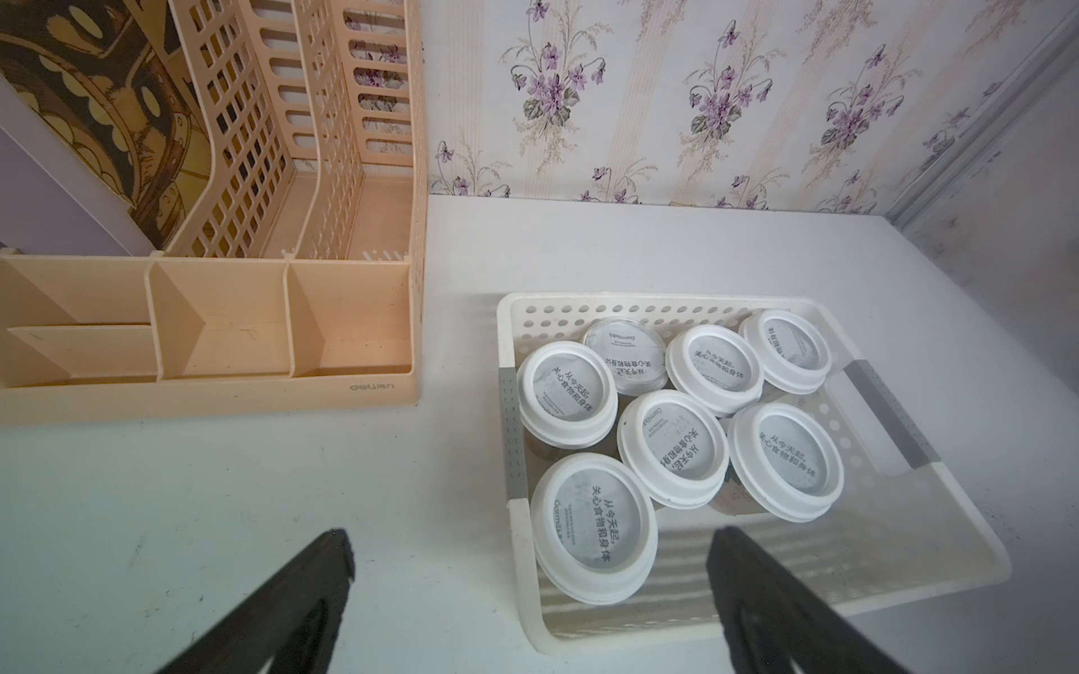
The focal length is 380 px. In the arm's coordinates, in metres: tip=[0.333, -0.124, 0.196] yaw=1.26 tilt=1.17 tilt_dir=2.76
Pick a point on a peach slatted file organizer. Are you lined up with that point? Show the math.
Peach slatted file organizer: at (203, 326)
Where the gripper would land if lowered vertically: (486, 621)
Gap right in the image ~ -0.230 m
Gap up in the image ~ 0.168 m
Image right, in the arm's axes = (cos(yaw), sin(yaw)) = (cos(1.26), sin(1.26)) = (0.306, 0.952)
Image up, in the arm's axes = (-sin(yaw), cos(yaw)) = (-0.952, 0.306)
Move = gap right * image right + gap up * image up = -0.230 * (0.306, 0.952) + 0.168 * (-0.952, 0.306) = (-0.230, -0.168) m
New position = tip + move = (0.333, -0.124) + (-0.230, -0.168) = (0.103, -0.292) m
Length of the move = sqrt((-0.230)**2 + (-0.168)**2) = 0.285 m
Lined up (within 0.02 m)? 0.285 >= 0.02, so no
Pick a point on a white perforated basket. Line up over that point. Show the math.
White perforated basket: at (642, 301)
Where the gripper would land if lowered vertically: (486, 621)
Gap right in the image ~ 0.110 m
Gap up in the image ~ 0.197 m
Image right, in the arm's axes = (cos(yaw), sin(yaw)) = (cos(1.26), sin(1.26)) = (0.306, 0.952)
Image up, in the arm's axes = (-sin(yaw), cos(yaw)) = (-0.952, 0.306)
Move = gap right * image right + gap up * image up = 0.110 * (0.306, 0.952) + 0.197 * (-0.952, 0.306) = (-0.154, 0.165) m
New position = tip + move = (0.333, -0.124) + (-0.154, 0.165) = (0.179, 0.041) m
Length of the move = sqrt((-0.154)**2 + 0.165**2) = 0.226 m
Lined up to begin with (within 0.02 m)? 0.226 >= 0.02, so no
